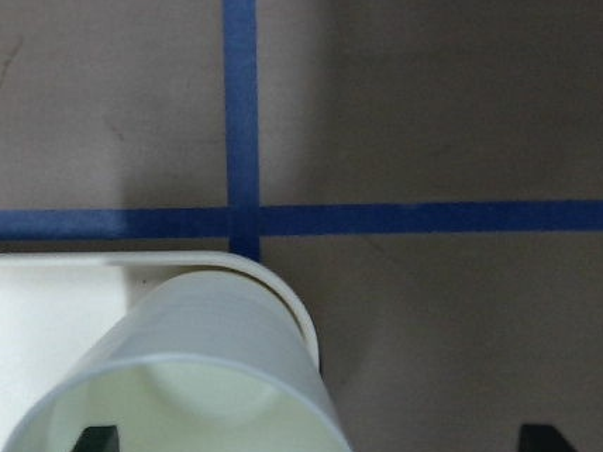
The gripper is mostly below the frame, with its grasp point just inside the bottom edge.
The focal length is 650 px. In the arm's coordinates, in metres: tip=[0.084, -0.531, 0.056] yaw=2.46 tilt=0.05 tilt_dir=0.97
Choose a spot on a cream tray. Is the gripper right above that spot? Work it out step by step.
Cream tray: at (31, 287)
Spot straight below the gripper: (313, 362)
Gap right in the image ≈ -0.089 m
Gap up in the image ≈ 0.024 m
Image right, in the arm's axes = (cos(yaw), sin(yaw)) = (cos(2.46), sin(2.46)) = (-0.777, 0.630)
Image up, in the arm's axes = (-sin(yaw), cos(yaw)) = (-0.630, -0.777)
Move = gap right · image right + gap up · image up = -0.089 · (-0.777, 0.630) + 0.024 · (-0.630, -0.777) = (0.054, -0.075) m
New position = tip + move = (0.084, -0.531) + (0.054, -0.075) = (0.138, -0.606) m
Length of the move = √(0.054² + (-0.075)²) = 0.092 m
Lined up (within 0.02 m)? 0.092 ≥ 0.02, so no
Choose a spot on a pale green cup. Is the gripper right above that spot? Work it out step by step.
Pale green cup: at (200, 428)
Spot straight below the gripper: (313, 362)
Gap right in the image ≈ -0.038 m
Gap up in the image ≈ -0.027 m
Image right, in the arm's axes = (cos(yaw), sin(yaw)) = (cos(2.46), sin(2.46)) = (-0.777, 0.630)
Image up, in the arm's axes = (-sin(yaw), cos(yaw)) = (-0.630, -0.777)
Move = gap right · image right + gap up · image up = -0.038 · (-0.777, 0.630) + (-0.027) · (-0.630, -0.777) = (0.047, -0.003) m
New position = tip + move = (0.084, -0.531) + (0.047, -0.003) = (0.131, -0.534) m
Length of the move = √(0.047² + (-0.003)²) = 0.047 m
Lined up (within 0.02 m)? 0.047 ≥ 0.02, so no
